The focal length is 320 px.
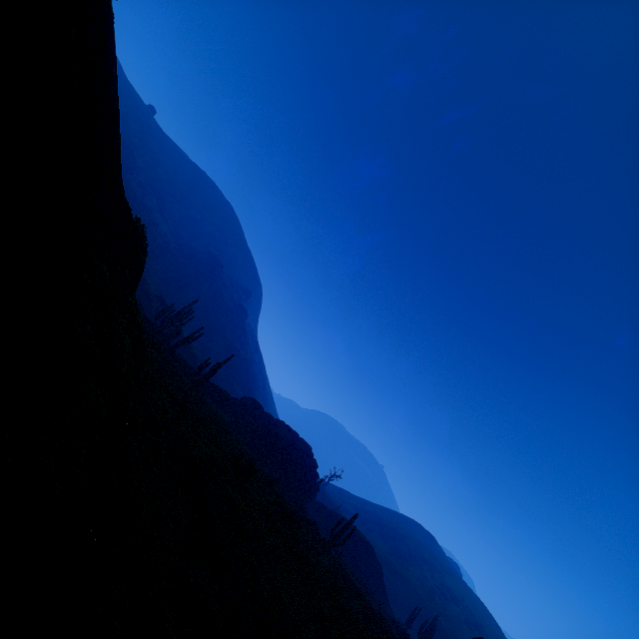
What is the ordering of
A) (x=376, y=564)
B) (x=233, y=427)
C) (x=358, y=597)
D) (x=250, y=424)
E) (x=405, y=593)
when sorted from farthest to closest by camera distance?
(x=405, y=593) → (x=376, y=564) → (x=250, y=424) → (x=233, y=427) → (x=358, y=597)

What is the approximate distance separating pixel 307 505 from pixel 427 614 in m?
36.7

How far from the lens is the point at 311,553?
1257 centimetres

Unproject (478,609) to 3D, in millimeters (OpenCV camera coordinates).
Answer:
(33333, 60710, 66875)

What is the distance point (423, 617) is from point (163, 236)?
293 feet

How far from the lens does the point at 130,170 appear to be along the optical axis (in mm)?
73188

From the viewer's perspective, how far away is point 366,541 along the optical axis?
40.7 m

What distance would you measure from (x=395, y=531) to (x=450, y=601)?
50.6 feet

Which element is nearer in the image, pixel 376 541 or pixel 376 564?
pixel 376 564

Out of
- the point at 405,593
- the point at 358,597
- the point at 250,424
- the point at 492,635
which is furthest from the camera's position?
the point at 492,635

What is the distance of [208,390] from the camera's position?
32906 mm

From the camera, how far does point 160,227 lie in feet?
244

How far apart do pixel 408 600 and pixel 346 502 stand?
26.3m

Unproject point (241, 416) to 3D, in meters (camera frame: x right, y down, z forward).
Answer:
(-8.70, 10.81, 35.47)

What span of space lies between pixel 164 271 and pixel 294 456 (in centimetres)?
5112

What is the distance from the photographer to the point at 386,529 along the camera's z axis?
73625mm

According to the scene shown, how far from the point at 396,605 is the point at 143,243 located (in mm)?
69045

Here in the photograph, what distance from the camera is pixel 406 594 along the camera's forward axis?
184 feet

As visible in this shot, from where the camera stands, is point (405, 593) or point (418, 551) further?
point (418, 551)

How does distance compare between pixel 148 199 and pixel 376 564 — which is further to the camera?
pixel 148 199

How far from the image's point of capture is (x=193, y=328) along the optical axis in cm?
6544

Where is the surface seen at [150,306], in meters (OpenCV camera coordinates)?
(-24.76, -1.97, 46.75)

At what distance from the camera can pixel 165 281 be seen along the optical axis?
6506cm
